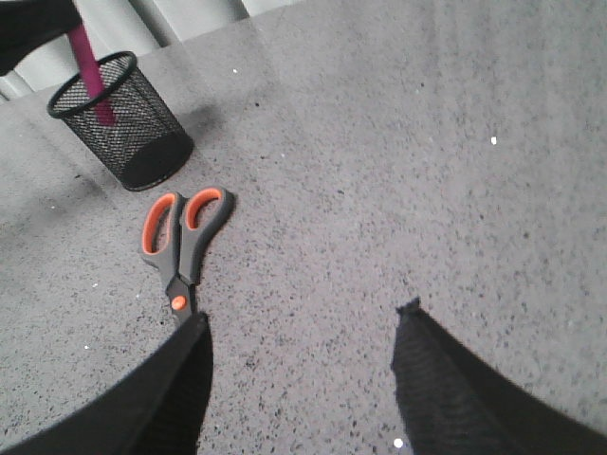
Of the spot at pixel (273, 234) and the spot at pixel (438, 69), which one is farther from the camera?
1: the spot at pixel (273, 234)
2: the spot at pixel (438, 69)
2: the spot at pixel (438, 69)
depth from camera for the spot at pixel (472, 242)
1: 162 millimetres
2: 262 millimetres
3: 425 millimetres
2: 262 millimetres
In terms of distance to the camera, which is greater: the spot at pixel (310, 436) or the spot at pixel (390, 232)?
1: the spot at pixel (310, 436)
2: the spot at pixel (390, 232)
2: the spot at pixel (390, 232)
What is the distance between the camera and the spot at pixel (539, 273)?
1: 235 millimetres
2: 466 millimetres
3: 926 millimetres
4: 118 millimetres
1: 235 millimetres
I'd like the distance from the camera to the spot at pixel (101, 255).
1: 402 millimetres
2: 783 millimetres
1: 402 millimetres
